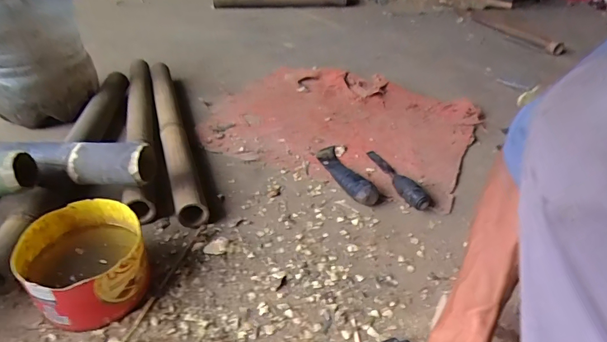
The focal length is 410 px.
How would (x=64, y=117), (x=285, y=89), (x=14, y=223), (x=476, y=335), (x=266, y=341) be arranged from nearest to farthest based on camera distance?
(x=476, y=335) → (x=266, y=341) → (x=14, y=223) → (x=64, y=117) → (x=285, y=89)

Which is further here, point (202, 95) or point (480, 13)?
point (480, 13)

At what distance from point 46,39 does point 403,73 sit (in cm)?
90.5

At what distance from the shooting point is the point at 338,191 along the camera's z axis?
29.73 inches

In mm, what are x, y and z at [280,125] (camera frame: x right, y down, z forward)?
(-54, -105, 936)

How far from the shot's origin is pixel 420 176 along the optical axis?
76.4 centimetres

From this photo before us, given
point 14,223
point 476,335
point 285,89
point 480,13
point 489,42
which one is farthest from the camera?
point 480,13

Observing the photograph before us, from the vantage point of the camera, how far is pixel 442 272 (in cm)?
61.4

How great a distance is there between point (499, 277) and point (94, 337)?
0.49 metres

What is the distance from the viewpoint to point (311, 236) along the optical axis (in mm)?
672

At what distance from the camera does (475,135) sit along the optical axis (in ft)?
2.92

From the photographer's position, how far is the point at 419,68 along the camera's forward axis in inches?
47.89

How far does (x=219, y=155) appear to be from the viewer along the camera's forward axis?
852 millimetres

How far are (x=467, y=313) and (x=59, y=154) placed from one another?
63.1 centimetres

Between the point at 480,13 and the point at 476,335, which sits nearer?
the point at 476,335

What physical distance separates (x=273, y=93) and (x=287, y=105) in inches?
3.14

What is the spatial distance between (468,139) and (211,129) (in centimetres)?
56.8

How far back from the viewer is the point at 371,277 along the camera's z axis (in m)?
0.61

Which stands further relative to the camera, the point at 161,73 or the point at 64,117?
the point at 161,73

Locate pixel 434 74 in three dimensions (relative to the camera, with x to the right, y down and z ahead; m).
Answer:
(0.399, -0.295, 1.237)

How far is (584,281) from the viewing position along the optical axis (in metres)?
0.23

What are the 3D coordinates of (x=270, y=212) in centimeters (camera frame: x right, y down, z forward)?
(-5.8, 7.3, 71.9)

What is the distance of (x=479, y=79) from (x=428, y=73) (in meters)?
0.18
